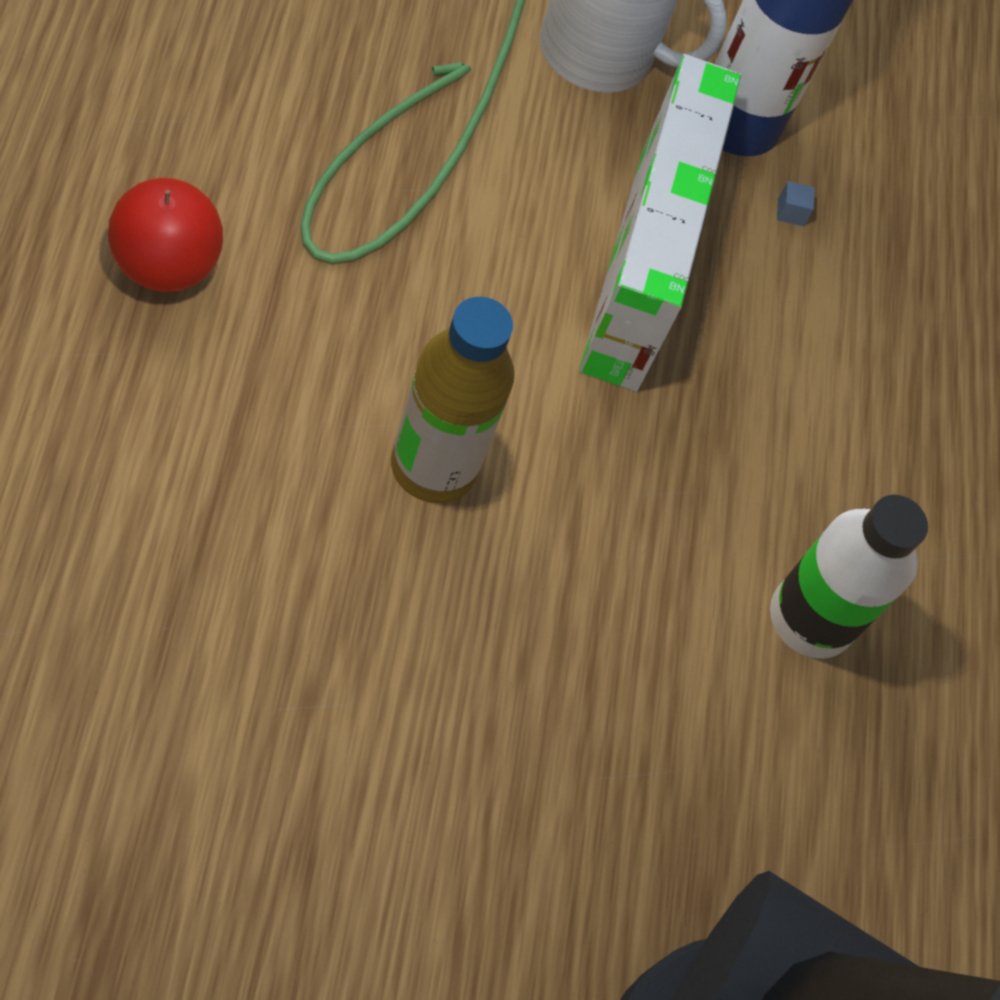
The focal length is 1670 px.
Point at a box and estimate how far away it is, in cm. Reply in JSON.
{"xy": [661, 224], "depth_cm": 93.8}
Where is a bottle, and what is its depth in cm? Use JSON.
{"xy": [455, 403], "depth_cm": 84.2}
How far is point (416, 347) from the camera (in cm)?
97.8
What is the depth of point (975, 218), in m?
1.113
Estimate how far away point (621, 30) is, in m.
1.047
